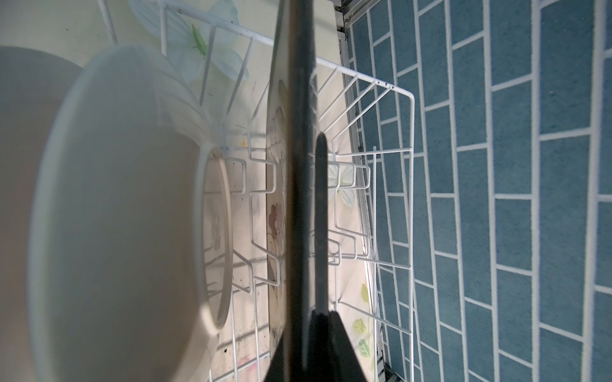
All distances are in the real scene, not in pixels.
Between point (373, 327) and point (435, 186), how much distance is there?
26.9cm

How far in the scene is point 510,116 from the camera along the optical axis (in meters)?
0.26

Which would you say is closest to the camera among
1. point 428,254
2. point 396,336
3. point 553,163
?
point 553,163

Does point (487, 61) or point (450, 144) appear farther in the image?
point (450, 144)

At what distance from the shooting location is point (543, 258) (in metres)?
0.26

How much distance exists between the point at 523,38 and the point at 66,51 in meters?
0.44

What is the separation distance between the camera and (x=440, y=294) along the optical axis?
371mm

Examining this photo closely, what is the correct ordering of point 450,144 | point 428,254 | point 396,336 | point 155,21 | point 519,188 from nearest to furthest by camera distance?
point 155,21
point 519,188
point 450,144
point 428,254
point 396,336

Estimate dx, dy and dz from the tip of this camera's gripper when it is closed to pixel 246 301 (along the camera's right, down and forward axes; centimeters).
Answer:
(-7.8, 6.7, 17.1)

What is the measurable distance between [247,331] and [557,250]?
37.7cm

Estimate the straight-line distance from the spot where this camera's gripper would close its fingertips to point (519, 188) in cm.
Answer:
31.4

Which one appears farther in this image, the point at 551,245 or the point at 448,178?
the point at 448,178

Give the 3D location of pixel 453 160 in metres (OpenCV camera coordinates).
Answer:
(0.208, -0.054, 0.316)

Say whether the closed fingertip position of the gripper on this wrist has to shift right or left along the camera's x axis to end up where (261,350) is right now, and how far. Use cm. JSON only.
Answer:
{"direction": "left", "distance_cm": 6.3}

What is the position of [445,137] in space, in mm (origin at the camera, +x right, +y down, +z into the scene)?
(198, -86, 318)

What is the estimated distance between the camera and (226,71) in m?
0.24

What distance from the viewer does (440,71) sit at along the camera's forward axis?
30.8cm

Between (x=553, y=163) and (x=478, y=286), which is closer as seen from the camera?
(x=553, y=163)

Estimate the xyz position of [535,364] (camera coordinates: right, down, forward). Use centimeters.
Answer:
(29.8, 20.4, 28.3)

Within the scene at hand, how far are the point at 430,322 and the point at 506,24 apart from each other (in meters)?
0.43

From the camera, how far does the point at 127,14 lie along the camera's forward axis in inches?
7.61

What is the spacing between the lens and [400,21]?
33.7cm

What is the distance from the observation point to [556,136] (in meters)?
0.23

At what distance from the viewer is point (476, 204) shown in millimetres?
302

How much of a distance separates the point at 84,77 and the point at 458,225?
1.305 ft

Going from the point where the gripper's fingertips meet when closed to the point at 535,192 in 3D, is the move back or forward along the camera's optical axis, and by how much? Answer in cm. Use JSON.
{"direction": "forward", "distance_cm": 15.9}

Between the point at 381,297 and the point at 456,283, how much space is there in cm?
17.9
